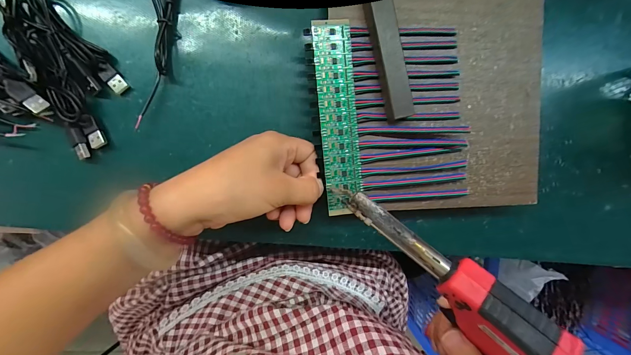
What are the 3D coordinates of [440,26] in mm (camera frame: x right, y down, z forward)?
(111, -133, 257)

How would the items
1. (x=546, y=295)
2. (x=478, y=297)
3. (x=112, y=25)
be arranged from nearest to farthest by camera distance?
(x=478, y=297) < (x=112, y=25) < (x=546, y=295)

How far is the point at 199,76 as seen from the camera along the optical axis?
10.39 inches

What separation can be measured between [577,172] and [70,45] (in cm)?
50.4

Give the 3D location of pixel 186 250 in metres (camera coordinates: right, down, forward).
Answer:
(-0.141, 0.080, 0.317)

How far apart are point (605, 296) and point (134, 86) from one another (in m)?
1.419

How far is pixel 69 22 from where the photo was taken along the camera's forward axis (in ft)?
0.852

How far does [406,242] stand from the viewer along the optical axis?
212mm

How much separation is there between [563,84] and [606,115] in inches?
3.01

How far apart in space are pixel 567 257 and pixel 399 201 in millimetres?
218

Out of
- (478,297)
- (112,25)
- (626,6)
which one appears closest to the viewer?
(478,297)

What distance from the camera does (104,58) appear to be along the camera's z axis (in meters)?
0.247

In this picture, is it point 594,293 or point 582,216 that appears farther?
point 594,293

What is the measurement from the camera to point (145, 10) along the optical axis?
25.5cm

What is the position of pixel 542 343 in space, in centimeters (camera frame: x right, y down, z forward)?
(13.5, 9.9, 17.2)

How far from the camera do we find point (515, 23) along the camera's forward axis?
0.865ft

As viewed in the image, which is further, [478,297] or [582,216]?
[582,216]

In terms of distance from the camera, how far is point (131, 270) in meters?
0.203

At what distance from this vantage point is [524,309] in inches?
7.13

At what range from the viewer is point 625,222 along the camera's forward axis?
0.328 meters

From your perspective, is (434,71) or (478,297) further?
(434,71)

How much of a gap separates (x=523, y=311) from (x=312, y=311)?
153mm

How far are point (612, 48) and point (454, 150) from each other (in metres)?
0.226
